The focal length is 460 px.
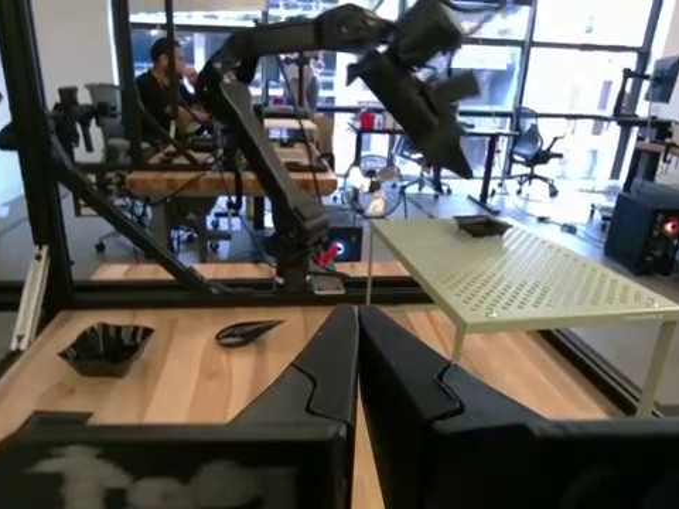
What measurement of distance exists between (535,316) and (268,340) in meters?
0.363

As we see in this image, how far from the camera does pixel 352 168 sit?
3.656 metres

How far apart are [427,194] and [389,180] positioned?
0.850 meters

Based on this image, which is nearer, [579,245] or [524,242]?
[524,242]

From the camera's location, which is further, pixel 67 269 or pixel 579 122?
pixel 579 122

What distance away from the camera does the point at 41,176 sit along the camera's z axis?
0.614 meters

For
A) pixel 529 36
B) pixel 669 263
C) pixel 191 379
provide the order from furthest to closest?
pixel 529 36, pixel 669 263, pixel 191 379

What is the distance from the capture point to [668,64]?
355.9 cm

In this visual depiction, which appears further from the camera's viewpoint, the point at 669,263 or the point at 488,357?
the point at 669,263

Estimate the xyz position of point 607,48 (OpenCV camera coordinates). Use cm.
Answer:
(259.2, -199.3, 449.5)

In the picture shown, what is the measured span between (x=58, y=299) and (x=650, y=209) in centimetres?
362.7

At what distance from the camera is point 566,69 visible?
4.533 m

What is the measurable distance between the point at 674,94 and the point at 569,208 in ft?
4.054

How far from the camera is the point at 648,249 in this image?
328.8cm

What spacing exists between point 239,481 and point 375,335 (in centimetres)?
5.5

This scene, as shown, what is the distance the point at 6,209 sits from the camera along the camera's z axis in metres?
3.838

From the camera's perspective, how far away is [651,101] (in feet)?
11.998

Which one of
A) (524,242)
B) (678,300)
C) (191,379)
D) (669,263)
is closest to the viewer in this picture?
(191,379)

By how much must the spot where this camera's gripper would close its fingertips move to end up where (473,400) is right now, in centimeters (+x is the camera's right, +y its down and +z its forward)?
(1.2, 0.2, -4.6)

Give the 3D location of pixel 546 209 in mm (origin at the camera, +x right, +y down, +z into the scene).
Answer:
(1957, -423, 4408)

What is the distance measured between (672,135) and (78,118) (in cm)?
387.2

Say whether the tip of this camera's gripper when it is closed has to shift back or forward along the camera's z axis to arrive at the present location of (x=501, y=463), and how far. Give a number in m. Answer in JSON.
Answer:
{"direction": "back", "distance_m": 0.068}

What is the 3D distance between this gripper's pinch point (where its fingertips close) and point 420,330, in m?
0.600

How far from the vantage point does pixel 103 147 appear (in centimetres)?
190.2

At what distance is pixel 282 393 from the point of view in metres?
0.065

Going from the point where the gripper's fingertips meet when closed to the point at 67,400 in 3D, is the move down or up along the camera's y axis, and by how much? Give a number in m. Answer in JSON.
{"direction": "down", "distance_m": 0.145}

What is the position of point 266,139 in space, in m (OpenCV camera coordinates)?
(-0.116, -0.182, 0.723)
